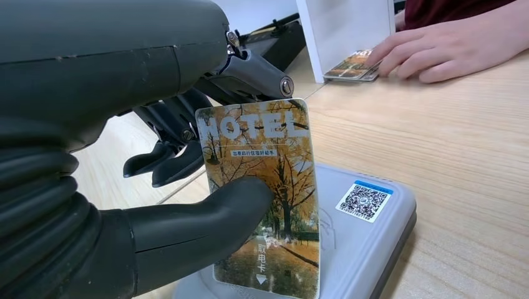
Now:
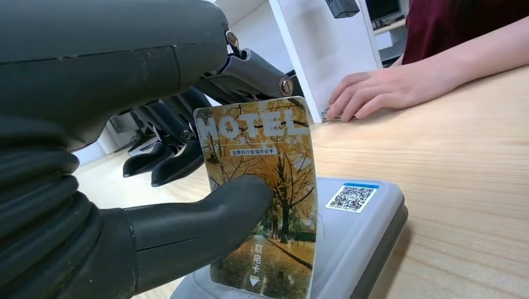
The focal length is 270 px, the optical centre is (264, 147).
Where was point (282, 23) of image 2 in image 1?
out of view
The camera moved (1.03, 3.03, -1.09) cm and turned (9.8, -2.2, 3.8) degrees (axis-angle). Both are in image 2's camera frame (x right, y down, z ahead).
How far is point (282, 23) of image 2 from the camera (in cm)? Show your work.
In image 1: out of view, so can't triangulate
Depth by eye: about 35.7 cm
